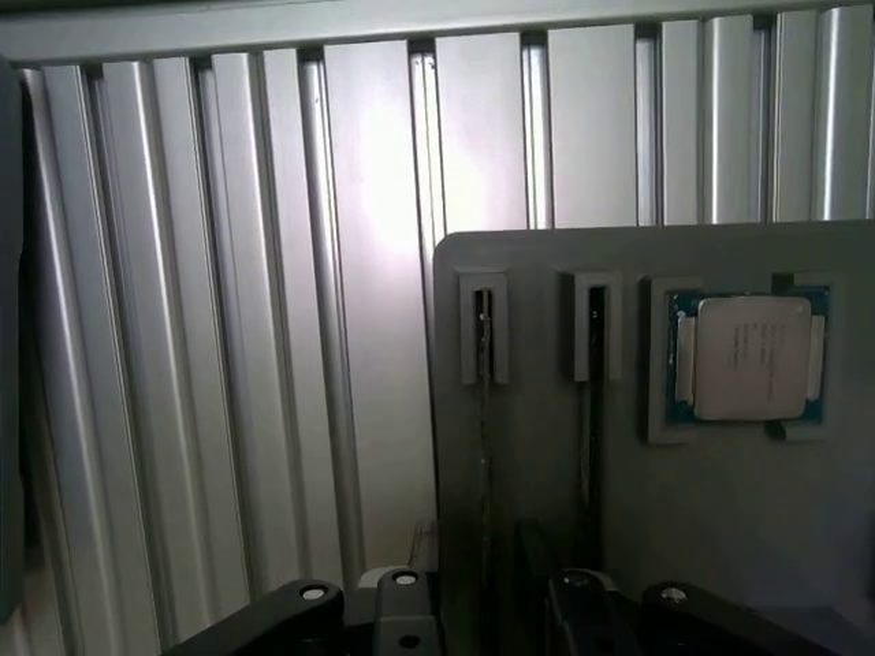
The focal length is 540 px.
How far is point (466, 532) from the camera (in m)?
0.203
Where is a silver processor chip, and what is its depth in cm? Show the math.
Pixel: (752, 338)
Opposite edges: (749, 420), (755, 296)
Size in pixels = √((755 - 749)² + (420 - 296)²) = 124 px
Real size ≈ 4.2 cm
Distance = focal length × real size / size in pixels = 540 × 4.2 / 124 = 18.3 cm
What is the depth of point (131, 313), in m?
0.207
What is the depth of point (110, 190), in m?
0.201
